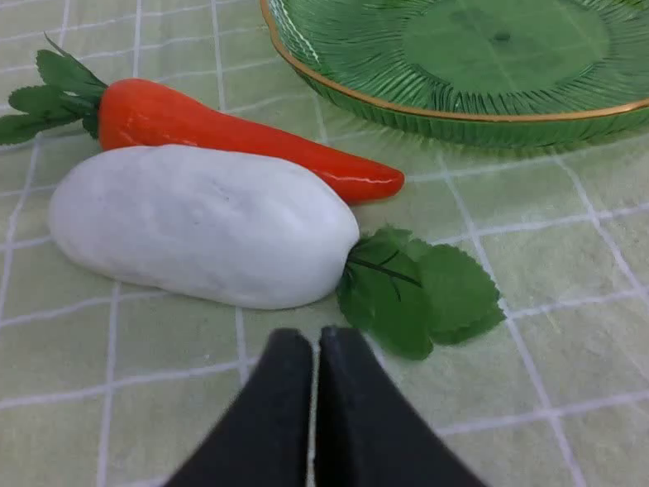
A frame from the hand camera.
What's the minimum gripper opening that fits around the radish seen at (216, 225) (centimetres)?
5.4 cm
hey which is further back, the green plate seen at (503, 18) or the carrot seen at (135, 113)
the green plate
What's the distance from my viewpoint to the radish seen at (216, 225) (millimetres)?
255 mm
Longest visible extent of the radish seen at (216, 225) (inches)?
4.6 in
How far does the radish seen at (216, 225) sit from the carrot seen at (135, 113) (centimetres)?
9.8 cm
